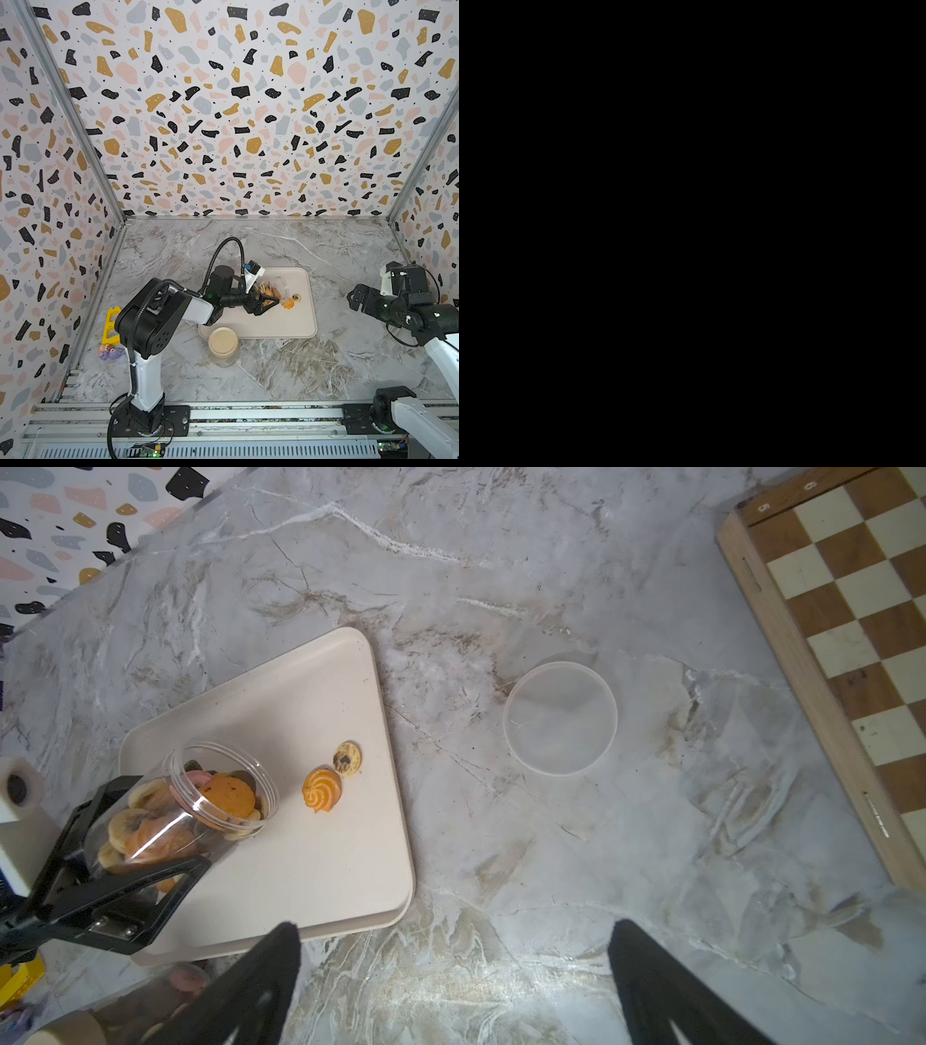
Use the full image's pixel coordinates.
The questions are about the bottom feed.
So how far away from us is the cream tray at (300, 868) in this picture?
Estimated at 32.2 cm.
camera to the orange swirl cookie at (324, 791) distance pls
About 31.0 cm.
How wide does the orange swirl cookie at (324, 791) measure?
My estimate is 3.8 cm.
